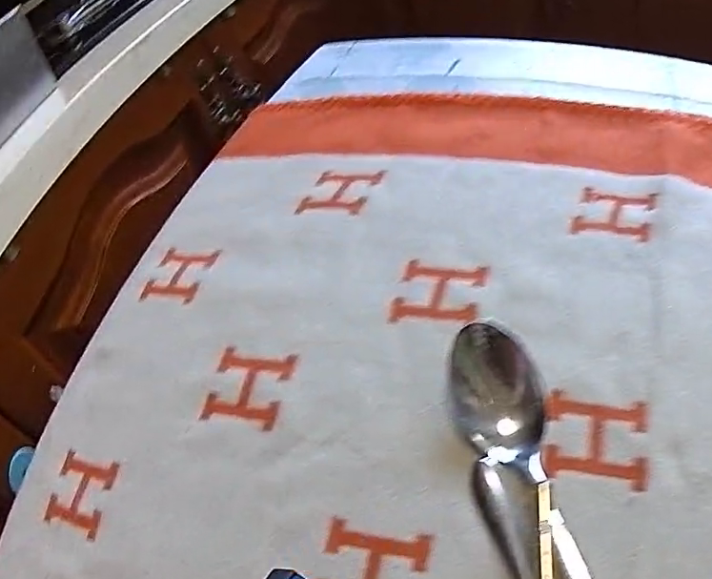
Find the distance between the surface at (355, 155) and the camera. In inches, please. 16.3 in
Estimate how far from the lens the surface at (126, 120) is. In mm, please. 492 mm
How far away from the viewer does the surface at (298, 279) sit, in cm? 34.1 cm
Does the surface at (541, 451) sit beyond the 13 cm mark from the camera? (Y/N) Y
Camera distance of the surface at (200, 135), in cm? 61.0 cm
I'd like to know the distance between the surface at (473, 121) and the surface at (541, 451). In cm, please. 26.2 cm
